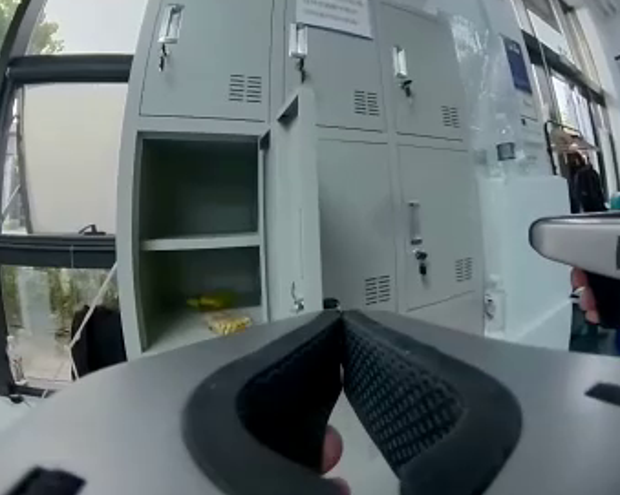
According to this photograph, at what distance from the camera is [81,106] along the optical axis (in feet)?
3.261

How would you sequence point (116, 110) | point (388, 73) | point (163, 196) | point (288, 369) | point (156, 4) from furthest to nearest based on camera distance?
point (116, 110) > point (163, 196) > point (388, 73) > point (156, 4) > point (288, 369)

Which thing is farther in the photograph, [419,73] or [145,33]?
[419,73]

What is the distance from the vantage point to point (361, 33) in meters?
0.555

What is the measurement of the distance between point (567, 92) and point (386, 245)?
3.986 meters

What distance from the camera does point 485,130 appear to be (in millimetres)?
756

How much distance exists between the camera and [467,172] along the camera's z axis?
2.280ft

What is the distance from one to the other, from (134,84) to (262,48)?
0.277 metres

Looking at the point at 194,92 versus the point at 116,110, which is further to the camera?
the point at 116,110

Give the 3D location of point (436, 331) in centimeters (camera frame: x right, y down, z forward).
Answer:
(4.2, 3.0, 9.0)

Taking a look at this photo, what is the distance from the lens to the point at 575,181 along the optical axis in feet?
6.521

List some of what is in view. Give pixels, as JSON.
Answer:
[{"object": "locker door", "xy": [293, 205]}]

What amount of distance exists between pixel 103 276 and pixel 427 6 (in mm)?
2255

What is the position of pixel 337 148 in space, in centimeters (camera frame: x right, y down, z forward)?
(5.8, -21.2, 56.6)

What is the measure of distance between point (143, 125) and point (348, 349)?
0.537m

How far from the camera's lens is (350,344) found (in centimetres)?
10.5

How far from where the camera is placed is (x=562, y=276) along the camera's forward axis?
32.08 inches

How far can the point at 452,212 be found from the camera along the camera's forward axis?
0.684 meters
